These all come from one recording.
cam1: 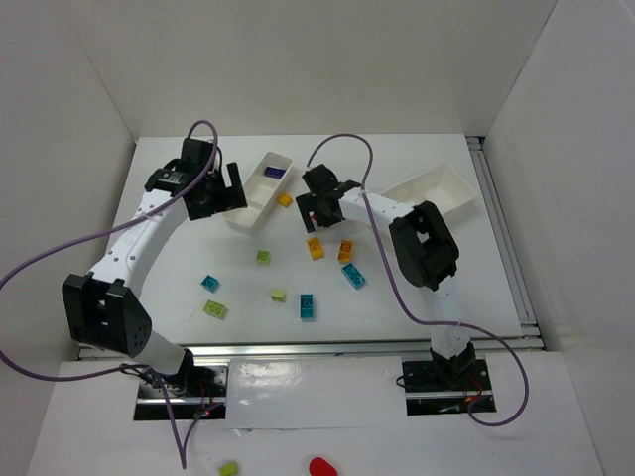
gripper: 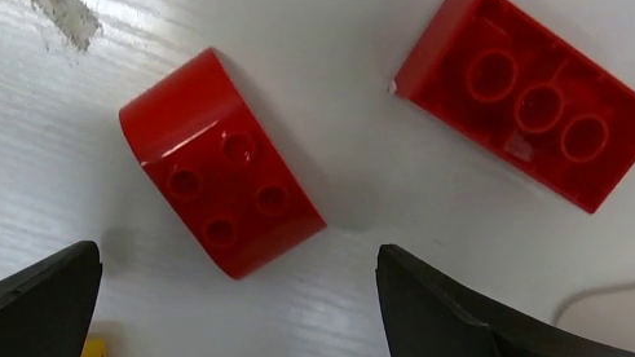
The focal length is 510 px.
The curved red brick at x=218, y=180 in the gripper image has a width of 30 millimeters.
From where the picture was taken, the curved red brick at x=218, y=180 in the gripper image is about 132 millimeters away.
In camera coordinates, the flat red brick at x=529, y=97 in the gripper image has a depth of 131 millimeters.
